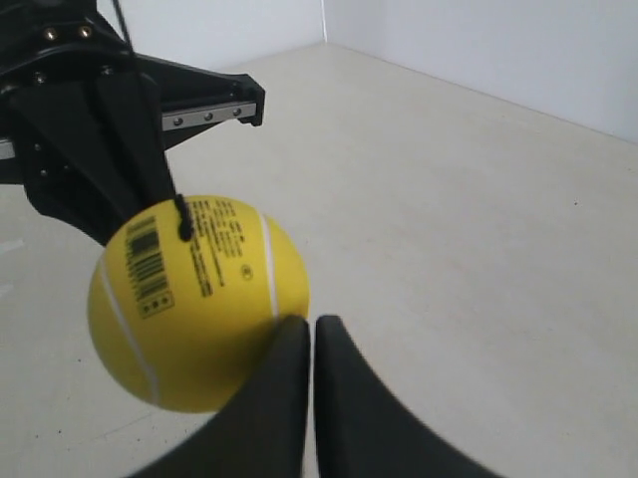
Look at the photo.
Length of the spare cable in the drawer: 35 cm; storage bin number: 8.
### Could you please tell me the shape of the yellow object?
The yellow object is round, like a ball.

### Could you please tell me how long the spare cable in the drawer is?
The spare cable in the drawer is 35 cm long.

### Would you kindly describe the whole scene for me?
A yellow ball with white lines and dark markings is close to the camera, beside a black mechanical part with small screws. A dark, pointed shape rises from the bottom edge of the photo. Behind them is a plain, pale beige surface with a lighter area beyond it.

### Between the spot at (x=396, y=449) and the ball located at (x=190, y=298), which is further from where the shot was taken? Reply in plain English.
The ball located at (x=190, y=298) is the farther one.

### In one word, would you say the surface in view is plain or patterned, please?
Plain

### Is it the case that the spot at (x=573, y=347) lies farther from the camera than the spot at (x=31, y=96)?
yes

